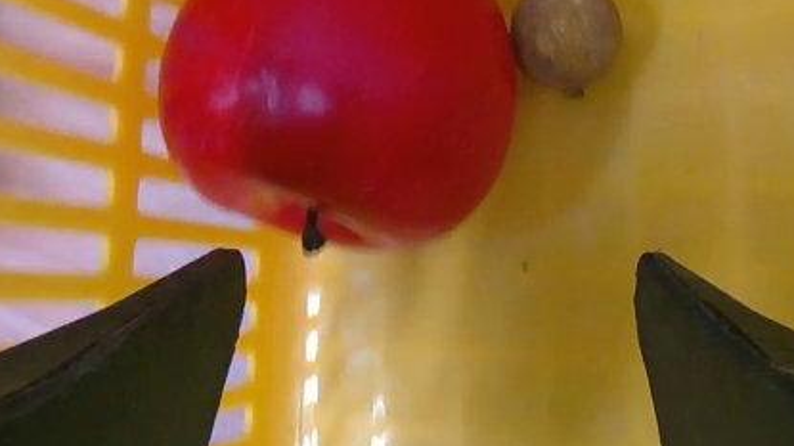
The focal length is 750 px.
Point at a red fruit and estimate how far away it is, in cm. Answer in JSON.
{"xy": [341, 77], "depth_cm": 14.0}
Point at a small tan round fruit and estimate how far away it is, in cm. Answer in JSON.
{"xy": [565, 23], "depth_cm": 17.6}
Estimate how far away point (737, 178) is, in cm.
18.0
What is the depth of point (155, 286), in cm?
12.2
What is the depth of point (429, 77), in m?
0.15
